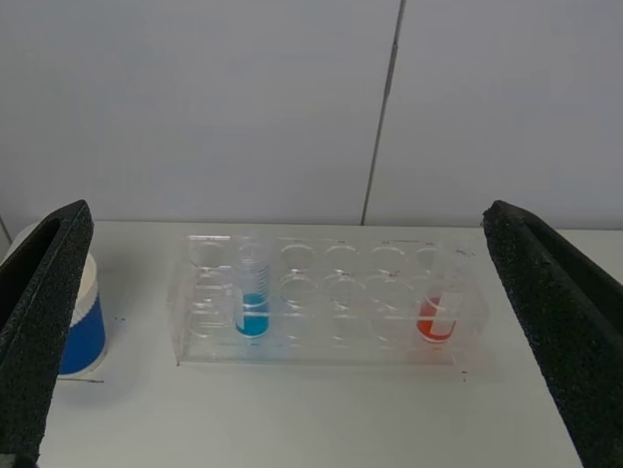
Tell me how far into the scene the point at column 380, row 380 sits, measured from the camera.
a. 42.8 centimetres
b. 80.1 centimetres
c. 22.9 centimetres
a
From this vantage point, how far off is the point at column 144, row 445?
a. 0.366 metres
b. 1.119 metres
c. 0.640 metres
a
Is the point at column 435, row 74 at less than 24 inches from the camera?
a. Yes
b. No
a
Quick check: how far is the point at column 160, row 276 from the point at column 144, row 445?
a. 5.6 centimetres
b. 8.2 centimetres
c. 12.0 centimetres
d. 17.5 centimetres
d
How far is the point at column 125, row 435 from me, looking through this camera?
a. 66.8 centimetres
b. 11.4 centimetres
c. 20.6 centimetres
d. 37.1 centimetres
d
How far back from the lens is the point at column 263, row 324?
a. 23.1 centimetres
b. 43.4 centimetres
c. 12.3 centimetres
b
